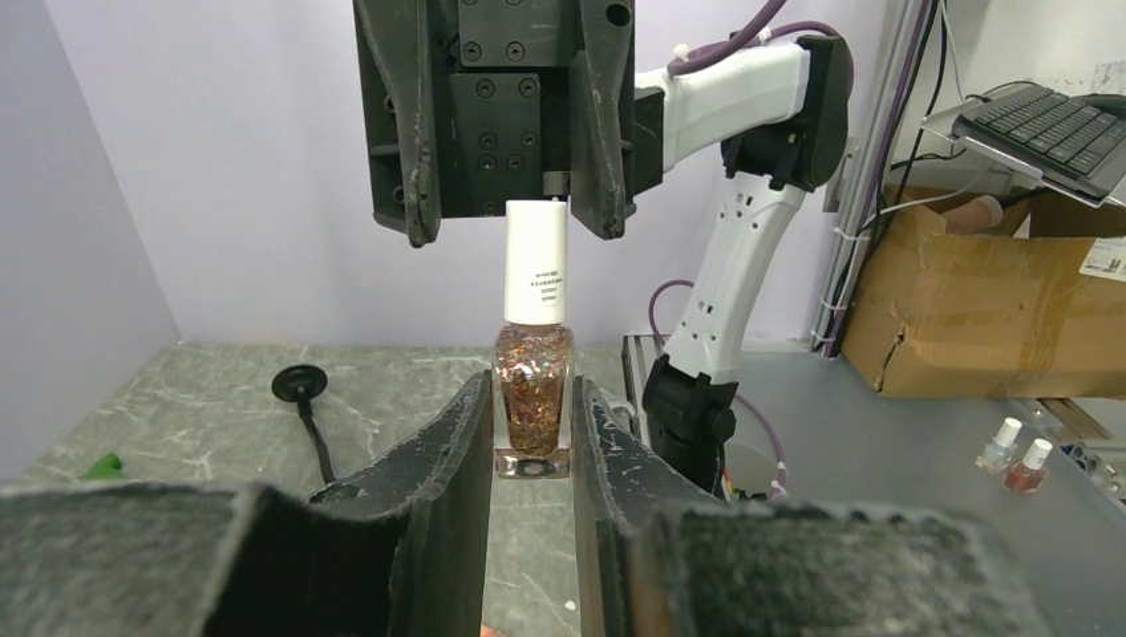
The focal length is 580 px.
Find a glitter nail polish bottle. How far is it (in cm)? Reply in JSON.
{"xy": [533, 358], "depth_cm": 13.7}
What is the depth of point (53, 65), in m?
0.69
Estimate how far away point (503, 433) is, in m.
0.14
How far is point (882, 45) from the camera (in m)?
0.67
